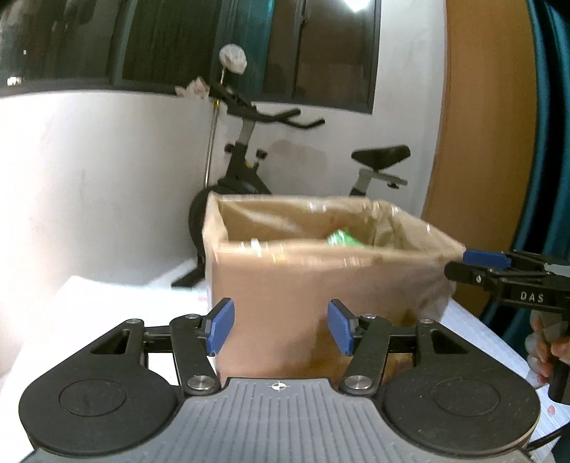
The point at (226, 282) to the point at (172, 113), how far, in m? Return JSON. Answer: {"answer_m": 1.265}
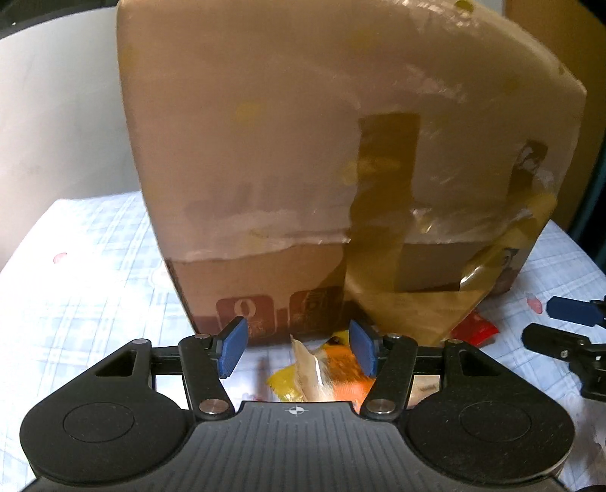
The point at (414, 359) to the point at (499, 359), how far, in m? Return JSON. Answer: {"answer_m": 0.174}
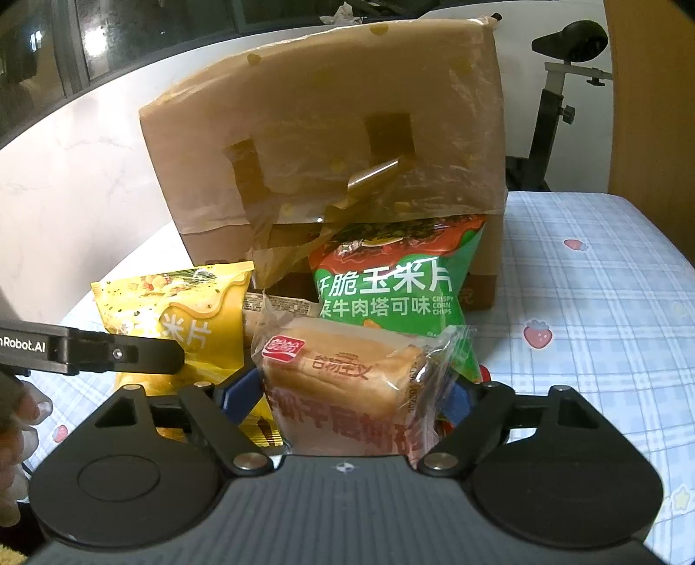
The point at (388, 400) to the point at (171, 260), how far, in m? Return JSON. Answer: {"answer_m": 0.488}
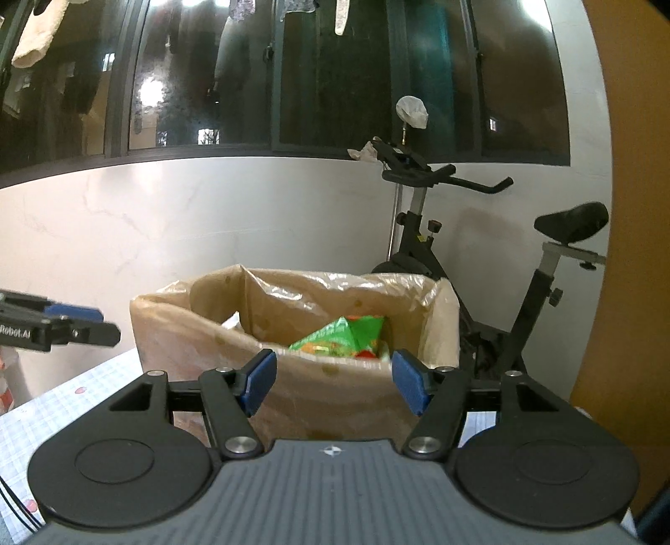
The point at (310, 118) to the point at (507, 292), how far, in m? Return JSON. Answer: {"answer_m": 1.186}
